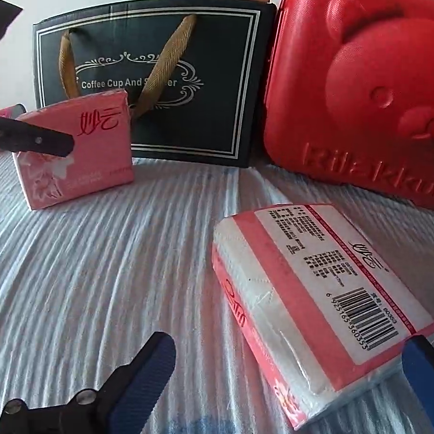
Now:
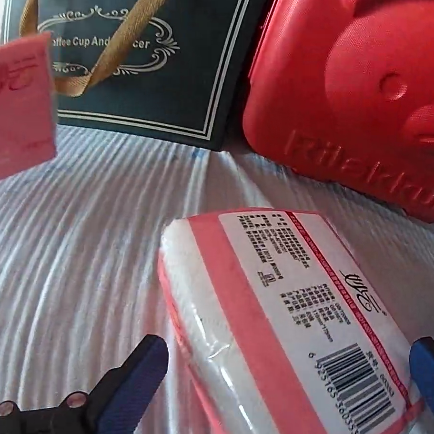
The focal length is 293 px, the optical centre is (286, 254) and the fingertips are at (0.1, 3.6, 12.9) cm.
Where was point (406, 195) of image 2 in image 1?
[409, 187]
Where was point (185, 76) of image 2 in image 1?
[210, 107]
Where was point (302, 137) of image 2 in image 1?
[314, 148]
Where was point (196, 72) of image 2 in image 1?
[219, 103]
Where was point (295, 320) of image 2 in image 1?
[315, 273]
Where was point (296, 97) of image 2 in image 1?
[304, 116]
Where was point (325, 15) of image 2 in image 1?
[318, 45]
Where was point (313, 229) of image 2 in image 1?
[326, 215]
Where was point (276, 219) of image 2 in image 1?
[296, 210]
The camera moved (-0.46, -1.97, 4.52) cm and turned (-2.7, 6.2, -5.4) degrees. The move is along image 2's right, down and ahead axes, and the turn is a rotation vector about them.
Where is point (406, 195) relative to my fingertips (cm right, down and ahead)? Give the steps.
Same point in image 1: (409, 187)
Lens distortion: too large to triangulate
Estimated depth ≈ 25.8 cm
Right of the camera ≈ 11.4 cm
Down from the camera ≈ -5.6 cm
From the fingertips = (right, down, depth) - fingertips = (11.4, -5.6, 25.8) - (0.1, 3.6, 12.9) = (11.3, -9.2, 12.9) cm
Is that point where the fingertips would close? no
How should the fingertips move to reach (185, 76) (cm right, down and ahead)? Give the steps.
Same point in image 1: (210, 107)
Lens distortion: too large to triangulate
Estimated depth ≈ 20.0 cm
Right of the camera ≈ -8.4 cm
Down from the camera ≈ -14.7 cm
From the fingertips = (right, down, depth) - fingertips = (-8.4, -14.7, 20.0) - (0.1, 3.6, 12.9) = (-8.5, -18.3, 7.1) cm
Is that point where the fingertips would close? no
